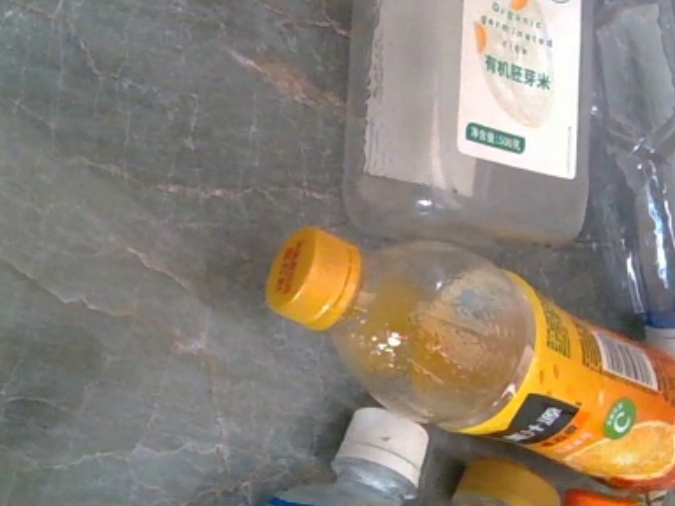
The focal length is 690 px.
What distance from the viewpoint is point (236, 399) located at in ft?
0.792

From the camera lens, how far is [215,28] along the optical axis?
9.48 inches

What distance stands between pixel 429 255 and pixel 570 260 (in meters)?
0.135

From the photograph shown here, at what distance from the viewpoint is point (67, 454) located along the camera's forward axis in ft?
0.692

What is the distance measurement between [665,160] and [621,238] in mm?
41

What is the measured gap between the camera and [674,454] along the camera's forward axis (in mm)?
275

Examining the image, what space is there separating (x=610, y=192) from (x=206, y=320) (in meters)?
0.203

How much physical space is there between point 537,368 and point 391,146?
0.089 m

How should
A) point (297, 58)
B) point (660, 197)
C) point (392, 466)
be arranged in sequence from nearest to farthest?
point (392, 466), point (297, 58), point (660, 197)

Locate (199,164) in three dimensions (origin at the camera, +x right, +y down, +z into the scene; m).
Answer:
(-0.047, -0.030, 0.236)

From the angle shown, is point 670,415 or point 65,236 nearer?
point 65,236

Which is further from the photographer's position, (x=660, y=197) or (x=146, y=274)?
(x=660, y=197)

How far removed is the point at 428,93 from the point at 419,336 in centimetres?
7.8

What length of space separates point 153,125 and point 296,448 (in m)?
0.126

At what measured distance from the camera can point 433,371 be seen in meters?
0.222

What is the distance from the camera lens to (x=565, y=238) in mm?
259

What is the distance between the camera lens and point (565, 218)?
256 millimetres

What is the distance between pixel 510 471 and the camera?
0.889 feet

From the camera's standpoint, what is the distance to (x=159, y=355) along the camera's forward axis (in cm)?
22.7

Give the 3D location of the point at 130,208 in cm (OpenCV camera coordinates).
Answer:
(-6.7, -1.4, 22.4)

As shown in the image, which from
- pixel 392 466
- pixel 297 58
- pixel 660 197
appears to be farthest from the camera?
pixel 660 197

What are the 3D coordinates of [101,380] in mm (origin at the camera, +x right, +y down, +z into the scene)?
(-75, 40, 217)

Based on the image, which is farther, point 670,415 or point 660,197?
point 660,197
